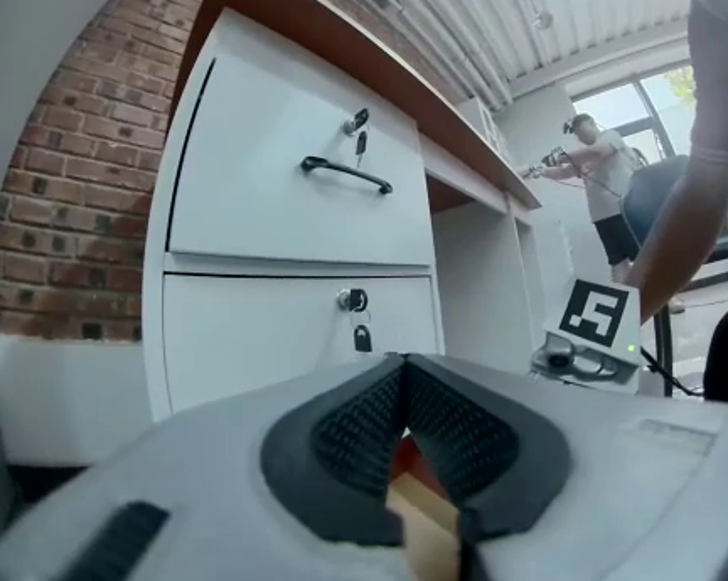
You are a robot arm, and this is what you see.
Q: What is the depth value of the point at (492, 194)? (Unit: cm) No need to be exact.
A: Roughly 64 centimetres.
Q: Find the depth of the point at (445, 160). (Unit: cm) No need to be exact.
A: That's 46 centimetres.
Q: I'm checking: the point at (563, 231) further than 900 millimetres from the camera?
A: yes
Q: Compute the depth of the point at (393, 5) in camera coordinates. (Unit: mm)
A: Close to 1152 millimetres.
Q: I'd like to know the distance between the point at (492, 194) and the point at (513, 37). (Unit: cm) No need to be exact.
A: 274 centimetres
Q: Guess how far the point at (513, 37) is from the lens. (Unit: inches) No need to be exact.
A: I'd say 61 inches.
